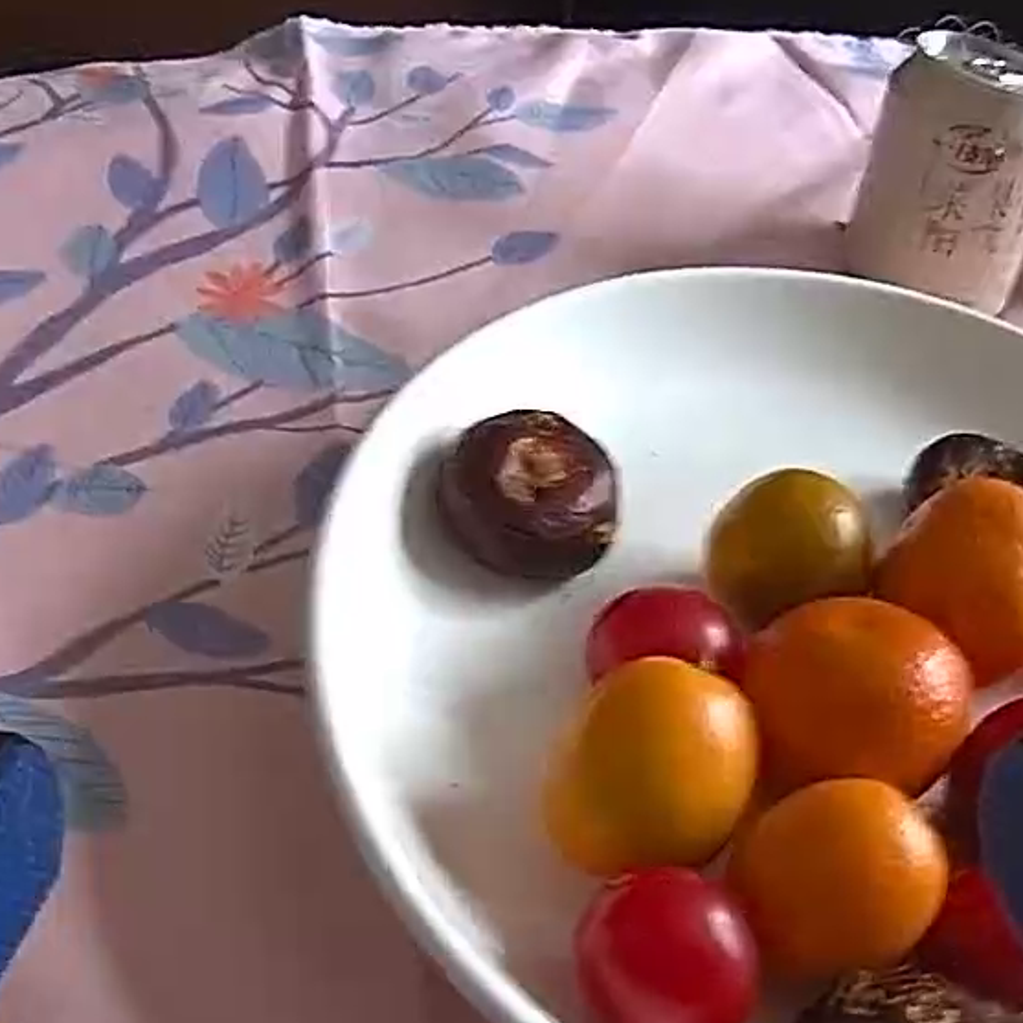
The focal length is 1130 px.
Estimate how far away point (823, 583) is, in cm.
22.8
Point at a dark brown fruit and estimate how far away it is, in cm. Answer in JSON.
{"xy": [529, 493], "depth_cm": 24.4}
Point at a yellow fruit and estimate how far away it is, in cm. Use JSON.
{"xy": [651, 775], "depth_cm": 17.9}
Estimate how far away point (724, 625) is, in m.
0.217
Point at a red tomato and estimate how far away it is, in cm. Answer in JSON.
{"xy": [662, 941], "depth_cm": 15.9}
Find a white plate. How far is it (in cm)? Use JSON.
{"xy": [447, 676], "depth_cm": 21.9}
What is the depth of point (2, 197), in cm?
36.1
